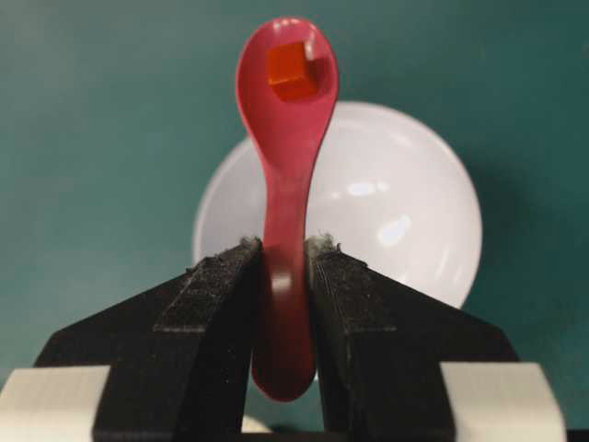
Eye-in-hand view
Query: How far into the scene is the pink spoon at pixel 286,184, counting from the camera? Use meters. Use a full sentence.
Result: From where the picture was taken, the pink spoon at pixel 286,184 is about 0.168 meters away.
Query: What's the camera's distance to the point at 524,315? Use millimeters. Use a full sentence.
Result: The point at 524,315 lies at roughly 339 millimeters from the camera.
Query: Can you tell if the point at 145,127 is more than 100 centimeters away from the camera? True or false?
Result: false
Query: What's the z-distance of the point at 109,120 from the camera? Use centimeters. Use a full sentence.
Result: Along the camera's viewing axis, the point at 109,120 is 47.0 centimeters out.
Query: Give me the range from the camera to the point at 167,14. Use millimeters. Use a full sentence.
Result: The camera sees the point at 167,14 at a depth of 493 millimeters.
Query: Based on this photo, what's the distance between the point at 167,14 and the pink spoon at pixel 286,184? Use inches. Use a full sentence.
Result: The 3D distance between the point at 167,14 and the pink spoon at pixel 286,184 comes to 14.9 inches.
